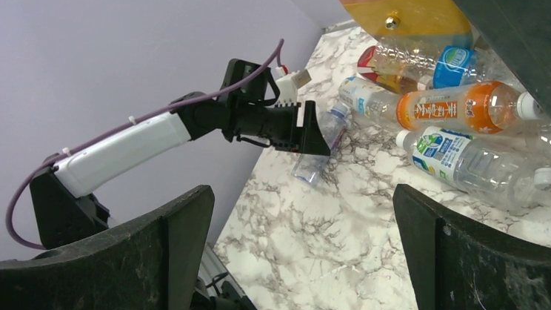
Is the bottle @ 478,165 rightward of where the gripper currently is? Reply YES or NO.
YES
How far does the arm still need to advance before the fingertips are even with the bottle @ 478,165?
roughly 14.1 cm
